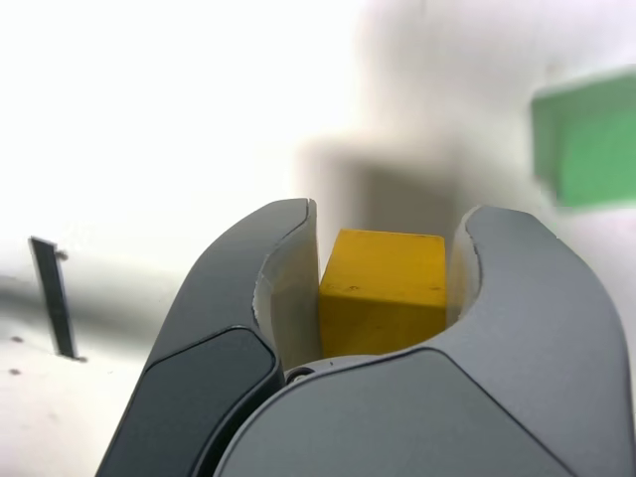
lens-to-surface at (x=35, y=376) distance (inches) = 15.9
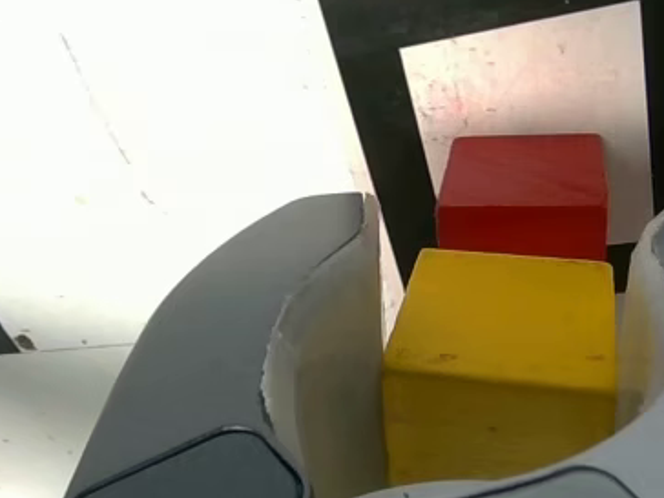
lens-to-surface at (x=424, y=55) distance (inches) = 7.5
